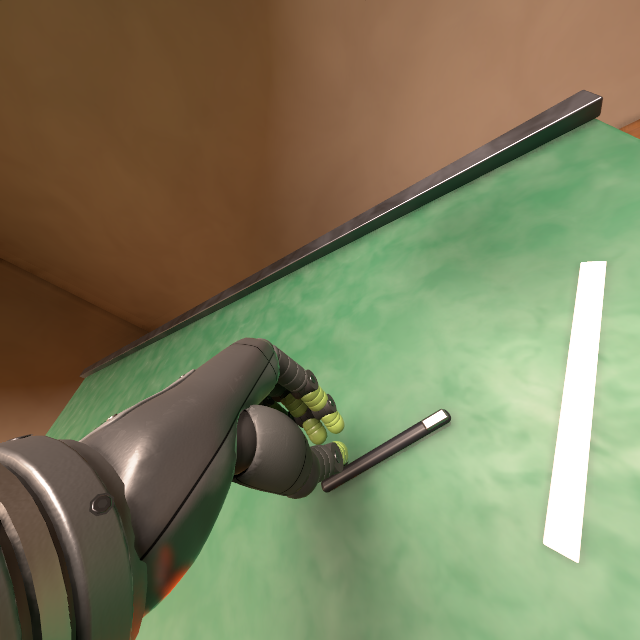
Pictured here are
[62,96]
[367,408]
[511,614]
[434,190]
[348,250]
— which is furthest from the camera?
[62,96]

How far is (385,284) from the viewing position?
0.341 m

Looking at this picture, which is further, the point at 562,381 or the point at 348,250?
the point at 348,250

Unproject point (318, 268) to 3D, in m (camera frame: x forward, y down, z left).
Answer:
(0.466, -0.098, 0.003)

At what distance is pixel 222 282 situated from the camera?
2.029 metres

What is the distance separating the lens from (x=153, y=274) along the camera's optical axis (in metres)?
2.010

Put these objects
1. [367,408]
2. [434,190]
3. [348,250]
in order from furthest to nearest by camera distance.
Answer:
[348,250]
[434,190]
[367,408]

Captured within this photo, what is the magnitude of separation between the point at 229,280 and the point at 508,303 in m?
2.022

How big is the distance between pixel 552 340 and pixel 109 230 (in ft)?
7.620

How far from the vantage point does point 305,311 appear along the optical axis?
414 mm

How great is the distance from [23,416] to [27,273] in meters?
1.180

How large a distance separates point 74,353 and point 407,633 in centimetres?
302.2

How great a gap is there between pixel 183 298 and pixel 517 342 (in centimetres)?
247.7

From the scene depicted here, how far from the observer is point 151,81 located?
1066 mm

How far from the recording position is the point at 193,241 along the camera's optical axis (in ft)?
5.648

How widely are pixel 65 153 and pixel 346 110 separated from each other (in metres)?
1.517

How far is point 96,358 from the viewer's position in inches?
90.16

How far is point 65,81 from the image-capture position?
1.085 m

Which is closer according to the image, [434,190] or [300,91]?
[434,190]

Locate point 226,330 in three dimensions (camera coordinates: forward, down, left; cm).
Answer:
(54.7, 2.4, 21.0)

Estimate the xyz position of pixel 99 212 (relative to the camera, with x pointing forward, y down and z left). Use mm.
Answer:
(1591, -702, 1440)

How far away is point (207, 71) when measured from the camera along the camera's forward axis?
102.9cm

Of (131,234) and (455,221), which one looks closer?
(455,221)
